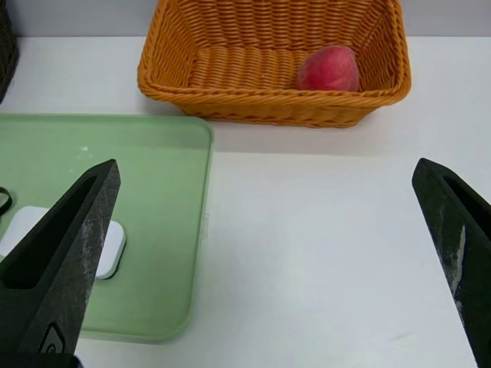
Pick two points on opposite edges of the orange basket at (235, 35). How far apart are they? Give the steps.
Real span ≈ 29.3 cm
Edge pixels: (142, 53), (407, 55)
Span in pixels = √((407 - 142)² + (55 - 53)²) = 265 px
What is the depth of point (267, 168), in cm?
45.8
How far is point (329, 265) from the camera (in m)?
0.395
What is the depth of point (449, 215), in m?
0.098
